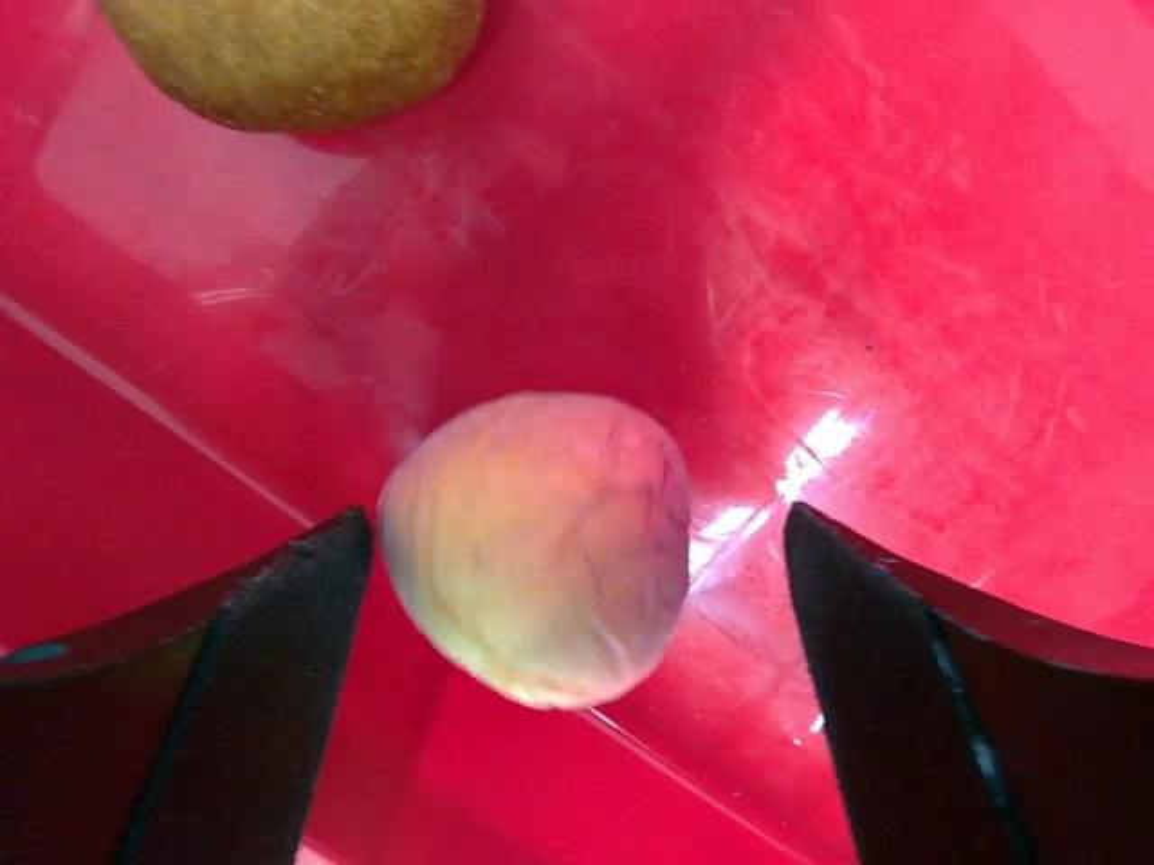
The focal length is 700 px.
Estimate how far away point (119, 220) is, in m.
0.16
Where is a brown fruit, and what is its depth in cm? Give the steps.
Position in the image: (291, 54)
Edge pixels: (139, 66), (460, 66)
Size in the image = 460 - 139 = 321 px
Actual size ≈ 5.5 cm
Distance = focal length × actual size / size in the image = 700 × 5.5 / 321 = 12.0 cm
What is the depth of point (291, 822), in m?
0.11
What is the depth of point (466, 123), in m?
0.15
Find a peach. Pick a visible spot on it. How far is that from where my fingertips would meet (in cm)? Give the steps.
Where the fingertips would meet: at (571, 512), depth ≈ 14.9 cm
Peach: at (536, 546), depth ≈ 12.7 cm
Ahead = object depth - fingertip depth = 12.7 - 14.9 = -2.2 cm
Right of the fingertips ≈ -0.6 cm
Down from the fingertips ≈ 0.4 cm
Straight-line distance = √(ahead² + right² + down²) = √((-2.2)² + (-0.6)² + 0.4²) = 2.3 cm
